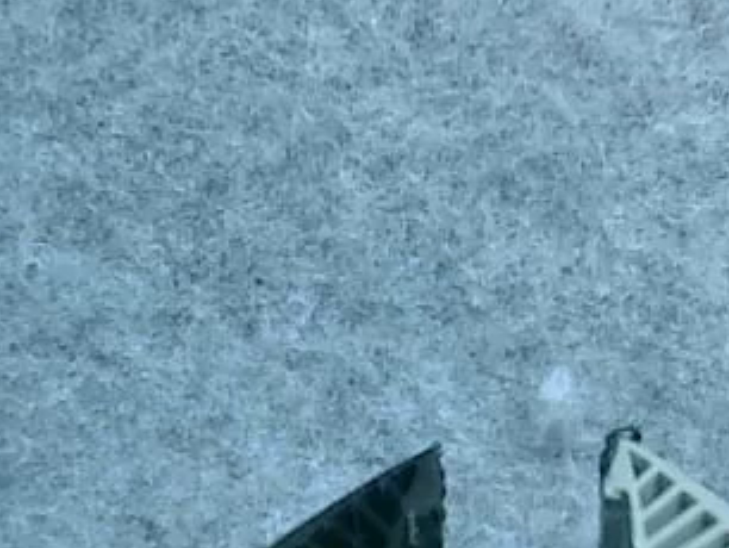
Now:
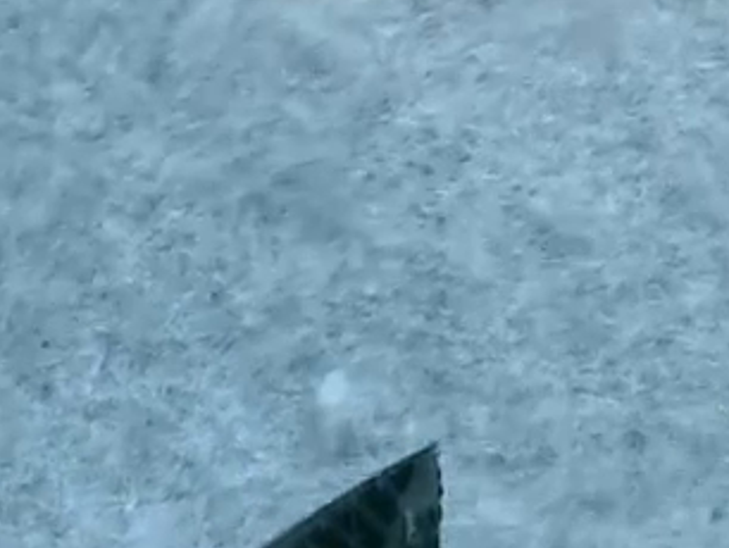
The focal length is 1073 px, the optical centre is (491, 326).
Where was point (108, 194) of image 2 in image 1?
[348, 145]
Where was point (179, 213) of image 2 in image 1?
[418, 177]
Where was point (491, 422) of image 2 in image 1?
[702, 449]
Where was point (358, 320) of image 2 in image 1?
[586, 320]
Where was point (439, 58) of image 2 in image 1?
[712, 72]
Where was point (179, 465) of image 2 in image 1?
[375, 431]
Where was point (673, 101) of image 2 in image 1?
out of view
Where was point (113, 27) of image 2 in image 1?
out of view
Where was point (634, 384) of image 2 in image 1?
out of view
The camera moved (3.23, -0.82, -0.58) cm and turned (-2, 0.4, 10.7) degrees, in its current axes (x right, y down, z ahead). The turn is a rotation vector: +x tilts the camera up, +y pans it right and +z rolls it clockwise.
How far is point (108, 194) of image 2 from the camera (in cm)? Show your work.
Match in image 1: (348, 145)
Lens distortion: small
With the camera's turn undone = (348, 145) rotated by (2, -0.4, -10.7) degrees = (305, 137)
Shift in x = 305 - 108 = 197 px
Pixels from centre = 305 - 491 = -186 px
Depth = (focal length * move right - pixels from centre * move ahead) / shift = (1073 * 3.23 - (-186) * (-0.58)) / 197 = (3465.79 - 107.88) / 197 = 3357.91 / 197 = 17.0 cm
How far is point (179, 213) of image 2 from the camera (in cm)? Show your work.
Match in image 1: (418, 177)
Lens distortion: small
With the camera's turn undone = (418, 177) rotated by (2, -0.4, -10.7) degrees = (380, 156)
Shift in x = 380 - 179 = 201 px
Pixels from centre = 380 - 491 = -111 px
Depth = (focal length * move right - pixels from centre * move ahead) / shift = (1073 * 3.23 - (-111) * (-0.58)) / 201 = (3465.79 - 64.38) / 201 = 3401.41 / 201 = 16.9 cm
